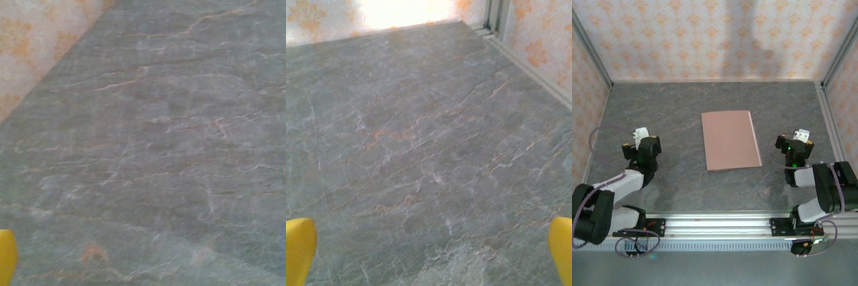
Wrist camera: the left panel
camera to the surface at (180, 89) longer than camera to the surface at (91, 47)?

no

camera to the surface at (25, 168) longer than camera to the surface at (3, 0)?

no

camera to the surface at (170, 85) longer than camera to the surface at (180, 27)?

no

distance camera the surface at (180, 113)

25.7cm

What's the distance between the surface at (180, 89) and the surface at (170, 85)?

1.2cm

